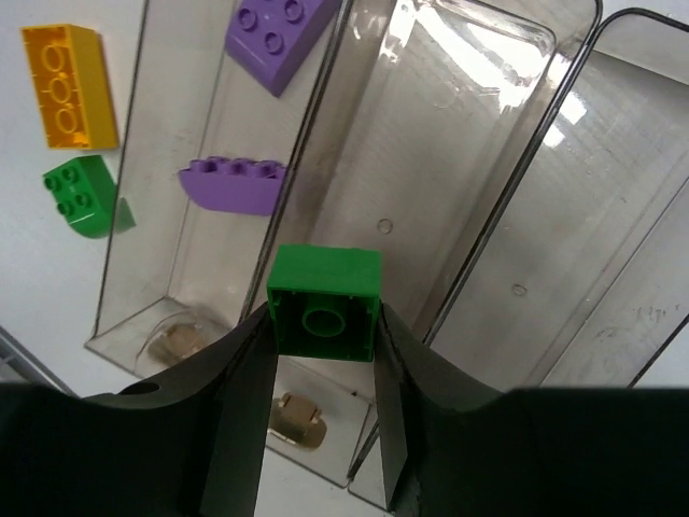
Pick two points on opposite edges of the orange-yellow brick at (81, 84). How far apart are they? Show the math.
Real size ≈ 3.9 cm
Endpoints: (36, 93), (107, 80)
Size in pixels = √((107 − 36)² + (93 − 80)²) = 72 px
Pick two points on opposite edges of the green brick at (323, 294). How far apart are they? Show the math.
Real size ≈ 3.7 cm
Endpoints: (318, 356), (327, 248)
Size in pixels = √((327 − 318)² + (356 − 248)²) = 108 px
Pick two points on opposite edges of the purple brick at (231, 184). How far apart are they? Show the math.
Real size ≈ 2.6 cm
Endpoints: (229, 211), (233, 160)
Size in pixels = √((233 − 229)² + (211 − 160)²) = 51 px
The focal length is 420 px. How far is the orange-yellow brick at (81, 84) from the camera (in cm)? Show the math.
Depth = focal length × real size ÷ size in pixels = 420 × 3.9 ÷ 72 = 22.8 cm
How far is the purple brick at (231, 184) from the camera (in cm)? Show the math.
Depth = focal length × real size ÷ size in pixels = 420 × 2.6 ÷ 51 = 21.4 cm
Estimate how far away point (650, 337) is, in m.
0.164
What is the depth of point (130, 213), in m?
0.215
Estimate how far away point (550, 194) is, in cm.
20.3
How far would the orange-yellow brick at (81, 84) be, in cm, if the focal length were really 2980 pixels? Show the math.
Depth = focal length × real size ÷ size in pixels = 2980 × 3.9 ÷ 72 = 161.4 cm
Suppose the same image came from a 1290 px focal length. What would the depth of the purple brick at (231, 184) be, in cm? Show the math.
Depth = focal length × real size ÷ size in pixels = 1290 × 2.6 ÷ 51 = 65.8 cm
